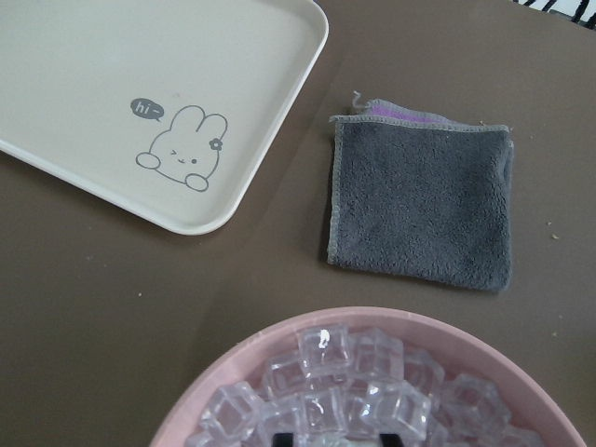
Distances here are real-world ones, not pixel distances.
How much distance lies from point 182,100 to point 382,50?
16.7 cm

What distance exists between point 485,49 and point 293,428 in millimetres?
321

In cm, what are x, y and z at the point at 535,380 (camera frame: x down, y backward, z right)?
(10.1, -27.5, 15.2)

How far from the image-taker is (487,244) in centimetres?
28.8

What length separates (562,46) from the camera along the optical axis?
35.3 centimetres

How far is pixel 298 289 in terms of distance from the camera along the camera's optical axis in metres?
0.29

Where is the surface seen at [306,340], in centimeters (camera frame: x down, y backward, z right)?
(5.6, -20.3, 0.4)

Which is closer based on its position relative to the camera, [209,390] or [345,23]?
[209,390]

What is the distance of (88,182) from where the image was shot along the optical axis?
31.7cm

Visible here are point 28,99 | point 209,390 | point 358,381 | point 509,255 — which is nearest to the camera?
point 209,390

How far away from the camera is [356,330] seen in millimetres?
205

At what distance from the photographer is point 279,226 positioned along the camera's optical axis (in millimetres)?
308

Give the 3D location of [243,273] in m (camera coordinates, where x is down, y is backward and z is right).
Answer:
(0.035, -0.298, -0.039)

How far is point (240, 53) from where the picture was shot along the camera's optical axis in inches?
13.89

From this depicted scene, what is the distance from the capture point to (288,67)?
0.35 m

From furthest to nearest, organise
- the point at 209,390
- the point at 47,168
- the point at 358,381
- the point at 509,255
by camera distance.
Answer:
the point at 47,168
the point at 509,255
the point at 358,381
the point at 209,390

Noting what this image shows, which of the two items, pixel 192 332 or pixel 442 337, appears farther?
pixel 192 332

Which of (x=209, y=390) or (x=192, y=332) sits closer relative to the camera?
(x=209, y=390)

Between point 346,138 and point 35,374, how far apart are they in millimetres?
266

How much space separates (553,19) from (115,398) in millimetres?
445

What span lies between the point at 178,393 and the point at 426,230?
0.642ft

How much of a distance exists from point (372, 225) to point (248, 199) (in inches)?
3.60

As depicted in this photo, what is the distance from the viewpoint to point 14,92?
1.129ft
